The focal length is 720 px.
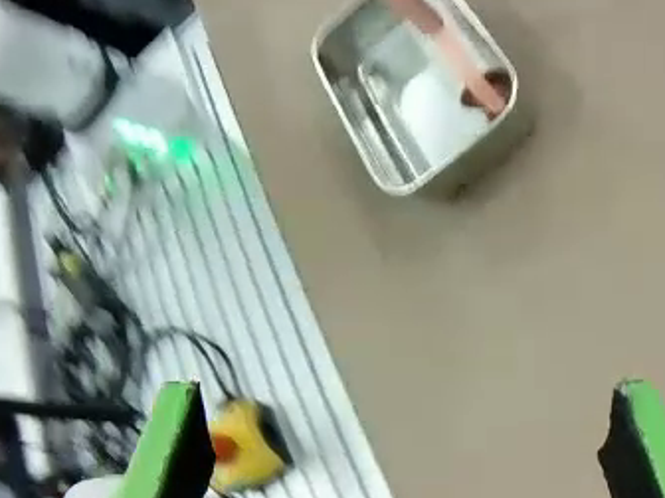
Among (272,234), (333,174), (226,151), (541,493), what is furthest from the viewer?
(226,151)

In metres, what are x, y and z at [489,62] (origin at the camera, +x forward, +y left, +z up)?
(0.492, -0.111, 0.134)

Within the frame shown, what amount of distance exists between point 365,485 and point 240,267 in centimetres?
30.5

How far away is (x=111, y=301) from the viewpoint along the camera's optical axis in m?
0.97

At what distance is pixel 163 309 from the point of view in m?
0.93

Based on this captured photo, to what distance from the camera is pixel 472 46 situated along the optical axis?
0.50 metres

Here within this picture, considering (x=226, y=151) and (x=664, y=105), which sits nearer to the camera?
(x=664, y=105)

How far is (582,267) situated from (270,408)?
43.8cm

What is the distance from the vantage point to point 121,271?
100.7 centimetres

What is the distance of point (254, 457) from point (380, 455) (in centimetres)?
23.4

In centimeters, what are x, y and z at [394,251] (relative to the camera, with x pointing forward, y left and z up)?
(55.5, -4.8, -0.2)

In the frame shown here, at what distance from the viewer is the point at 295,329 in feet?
2.59

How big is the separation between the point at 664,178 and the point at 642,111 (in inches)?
2.06

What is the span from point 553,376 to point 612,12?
0.27m

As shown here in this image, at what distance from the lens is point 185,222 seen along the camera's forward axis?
37.15 inches

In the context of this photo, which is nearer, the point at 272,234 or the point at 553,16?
the point at 553,16

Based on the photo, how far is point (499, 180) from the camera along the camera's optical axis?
1.685 feet

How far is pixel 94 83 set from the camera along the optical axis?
0.88 metres

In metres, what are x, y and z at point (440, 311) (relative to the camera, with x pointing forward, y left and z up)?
(0.519, -0.078, -0.046)

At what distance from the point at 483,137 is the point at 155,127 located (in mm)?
610

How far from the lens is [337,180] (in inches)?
23.87

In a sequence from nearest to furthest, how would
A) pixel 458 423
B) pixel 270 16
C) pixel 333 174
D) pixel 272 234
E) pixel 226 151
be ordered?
1. pixel 458 423
2. pixel 333 174
3. pixel 270 16
4. pixel 272 234
5. pixel 226 151
